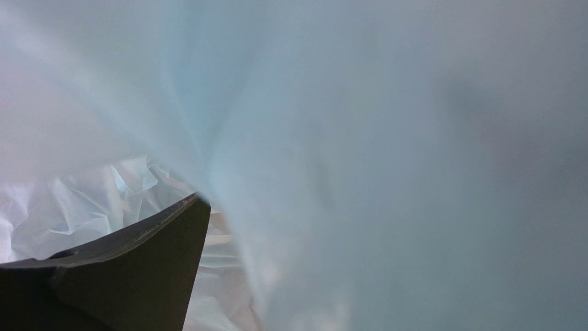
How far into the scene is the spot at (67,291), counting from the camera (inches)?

2.2 in.

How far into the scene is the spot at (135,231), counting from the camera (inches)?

3.6 in.

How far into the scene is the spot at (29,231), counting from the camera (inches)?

9.3 in.

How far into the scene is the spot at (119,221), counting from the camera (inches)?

9.9 in.

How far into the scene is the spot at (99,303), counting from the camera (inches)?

2.6 in.

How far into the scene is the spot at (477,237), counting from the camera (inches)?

6.3 in.

